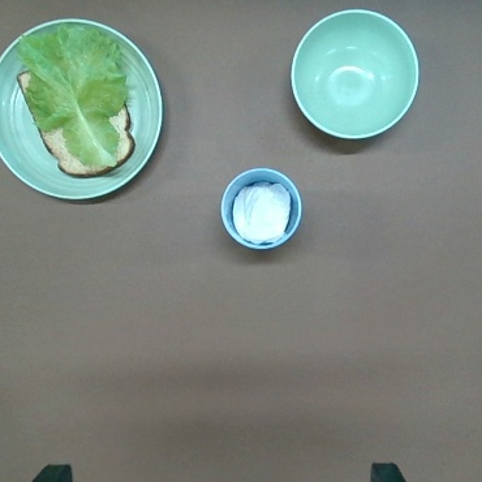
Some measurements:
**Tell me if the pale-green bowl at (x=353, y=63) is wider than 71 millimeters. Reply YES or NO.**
YES

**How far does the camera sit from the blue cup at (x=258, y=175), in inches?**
21 inches

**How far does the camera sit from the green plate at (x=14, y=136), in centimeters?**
58 centimeters

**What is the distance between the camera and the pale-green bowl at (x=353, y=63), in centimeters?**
57 centimeters

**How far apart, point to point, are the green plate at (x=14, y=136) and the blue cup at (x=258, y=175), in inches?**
11 inches

